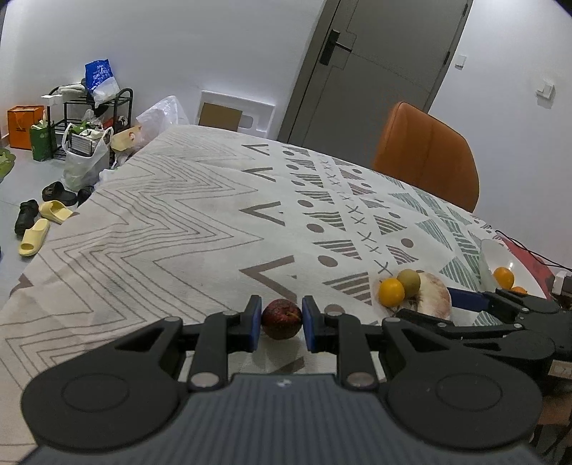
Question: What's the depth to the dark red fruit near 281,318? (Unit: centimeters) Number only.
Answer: 13.0

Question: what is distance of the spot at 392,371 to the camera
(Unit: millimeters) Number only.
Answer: 76

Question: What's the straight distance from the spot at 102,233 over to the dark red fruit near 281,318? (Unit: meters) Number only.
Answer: 0.155

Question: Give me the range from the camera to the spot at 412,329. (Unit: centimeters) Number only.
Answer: 8.6

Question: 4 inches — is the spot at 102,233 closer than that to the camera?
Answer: No

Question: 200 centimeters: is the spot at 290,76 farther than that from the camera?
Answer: No

